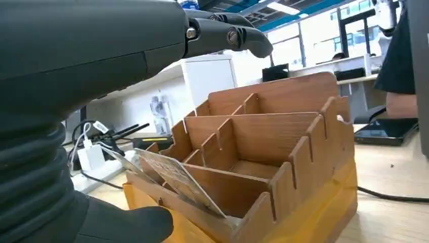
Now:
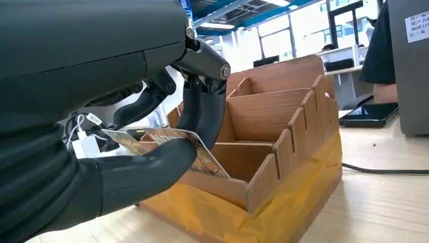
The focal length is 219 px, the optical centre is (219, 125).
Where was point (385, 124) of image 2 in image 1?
[403, 142]
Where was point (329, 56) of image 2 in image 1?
[340, 65]
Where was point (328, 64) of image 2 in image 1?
[338, 73]
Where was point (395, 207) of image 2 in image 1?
out of view
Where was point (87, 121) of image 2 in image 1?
[94, 129]
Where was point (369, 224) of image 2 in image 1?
out of view
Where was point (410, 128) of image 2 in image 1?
out of view
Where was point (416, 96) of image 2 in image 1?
out of view
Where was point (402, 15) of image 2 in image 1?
[424, 29]
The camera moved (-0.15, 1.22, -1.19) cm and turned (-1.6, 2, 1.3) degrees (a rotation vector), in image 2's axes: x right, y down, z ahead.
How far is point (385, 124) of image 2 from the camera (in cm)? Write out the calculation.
In image 1: (403, 142)
Lens distortion: small
Corrected for the turn = (403, 142) rotated by (1.6, -2, -1.3) degrees = (390, 132)
Disparity in y = 132 - 124 = 8 px, too small to triangulate
Estimated depth ~ 35.4 cm
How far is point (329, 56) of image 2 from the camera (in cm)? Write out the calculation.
In image 1: (340, 65)
Lens distortion: small
Corrected for the turn = (340, 65) rotated by (1.6, -2, -1.3) degrees = (330, 57)
Disparity in x = 330 - 329 = 1 px, too small to triangulate
Estimated depth ~ 220.6 cm
